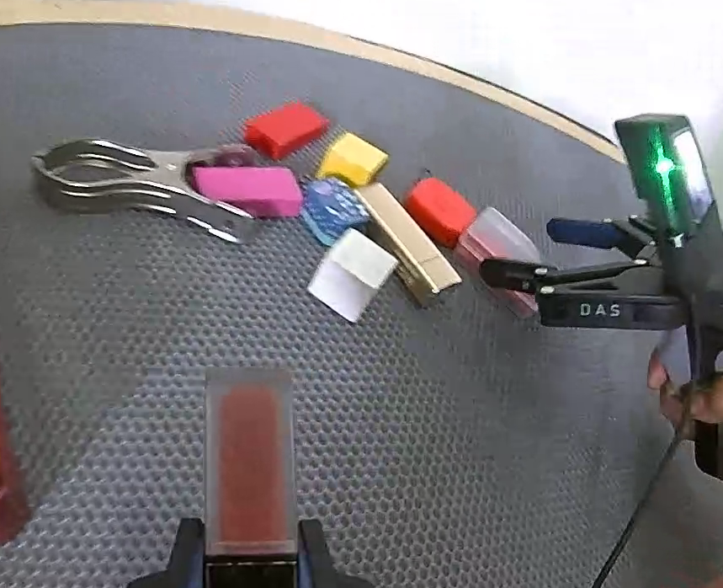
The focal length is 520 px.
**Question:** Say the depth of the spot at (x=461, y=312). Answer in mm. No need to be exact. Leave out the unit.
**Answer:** 314

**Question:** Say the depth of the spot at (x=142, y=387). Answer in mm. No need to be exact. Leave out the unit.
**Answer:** 200

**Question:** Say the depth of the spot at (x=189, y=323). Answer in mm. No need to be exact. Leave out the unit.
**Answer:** 229

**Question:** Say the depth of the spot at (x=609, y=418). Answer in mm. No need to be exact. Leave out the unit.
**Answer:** 325

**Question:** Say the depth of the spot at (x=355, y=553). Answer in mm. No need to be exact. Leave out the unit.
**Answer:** 195

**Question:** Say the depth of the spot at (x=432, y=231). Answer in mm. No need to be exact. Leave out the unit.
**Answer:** 337

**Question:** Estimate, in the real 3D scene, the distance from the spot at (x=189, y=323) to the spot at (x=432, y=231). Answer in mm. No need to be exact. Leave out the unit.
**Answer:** 175

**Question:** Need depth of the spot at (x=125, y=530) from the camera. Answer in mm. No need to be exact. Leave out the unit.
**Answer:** 162

